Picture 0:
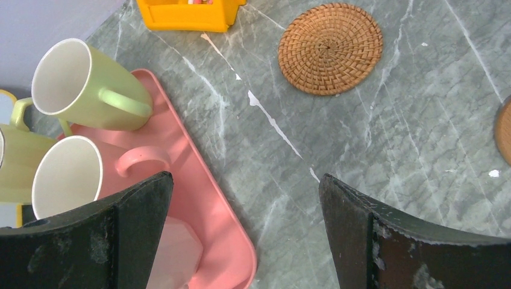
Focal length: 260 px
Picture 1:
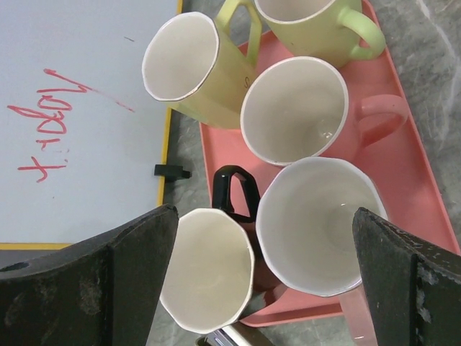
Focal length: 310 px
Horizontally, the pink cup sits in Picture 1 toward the right.
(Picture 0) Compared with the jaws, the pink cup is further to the left in the image.
